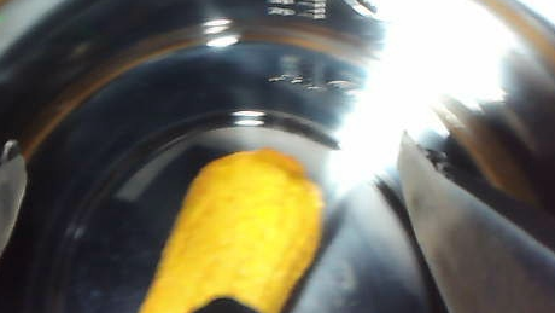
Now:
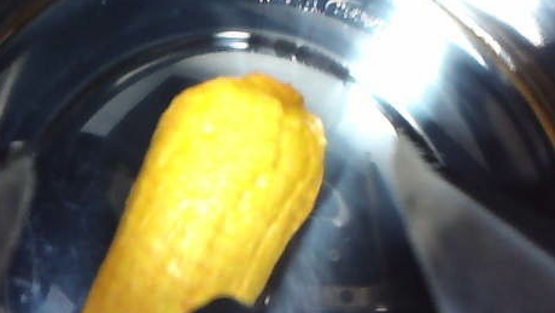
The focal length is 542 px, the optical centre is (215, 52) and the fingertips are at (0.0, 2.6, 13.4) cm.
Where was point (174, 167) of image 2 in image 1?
[202, 224]
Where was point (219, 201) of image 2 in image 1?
[237, 251]
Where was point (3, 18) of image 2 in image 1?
[60, 97]
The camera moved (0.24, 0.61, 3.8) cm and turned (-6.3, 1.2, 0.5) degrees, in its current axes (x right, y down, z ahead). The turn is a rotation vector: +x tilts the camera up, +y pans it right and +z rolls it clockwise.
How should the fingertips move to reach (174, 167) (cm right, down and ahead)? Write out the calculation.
Same point in image 1: (202, 224)
Lens distortion: small
With the camera's turn undone = (202, 224) rotated by (6.3, -1.2, -0.5) degrees = (192, 161)
Shift in x = 192 - 174 = 18 px
Pixels from centre = 192 - 215 = -23 px
Depth = (focal length · move right - pixels from centre · move ahead) / shift = (542 · 0.24 - (-23) · 3.8) / 18 = (130.08 - (-87.4)) / 18 = 217.48 / 18 = 12.1 cm
Right of the camera = (x - centre x) · depth / focal length = (174 - 215) · 12.1 / 542 = -0.9 cm
Down from the camera = (y - centre y) · depth / focal length = (167 - 52) · 12.1 / 542 = 2.6 cm
From the fingertips = (right, down, depth) - fingertips = (-0.9, 2.6, 12.1) - (0.0, 2.6, 13.4) = (-0.9, 0.0, -1.3) cm
Between the fingers? yes
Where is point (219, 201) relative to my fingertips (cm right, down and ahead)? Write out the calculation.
Same point in image 1: (237, 251)
Lens distortion: small
With the camera's turn undone = (237, 251) rotated by (6.3, -1.2, -0.5) degrees = (227, 185)
Shift in y = 185 - 201 = -16 px
Pixels from centre = 185 - 52 = 133 px
Depth = (focal length · move down - pixels from centre · move ahead) / shift = (542 · 0.61 - 133 · 3.8) / (-16) = (330.62 - 505.4) / (-16) = -174.78 / (-16) = 10.9 cm
Right of the camera = (x - centre x) · depth / focal length = (219 - 215) · 10.9 / 542 = 0.1 cm
Down from the camera = (y - centre y) · depth / focal length = (201 - 52) · 10.9 / 542 = 3.0 cm
From the fingertips = (right, down, depth) - fingertips = (0.1, 3.0, 10.9) - (0.0, 2.6, 13.4) = (0.1, 0.4, -2.5) cm
Between the fingers? yes
